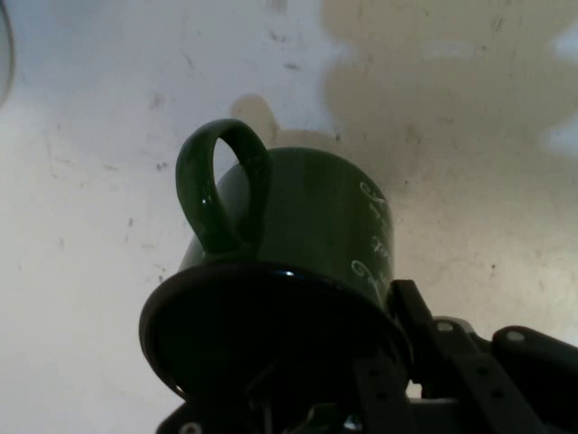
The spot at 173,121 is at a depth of 27 cm.
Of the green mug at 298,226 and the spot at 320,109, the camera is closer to the green mug at 298,226.
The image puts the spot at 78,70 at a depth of 27 cm.
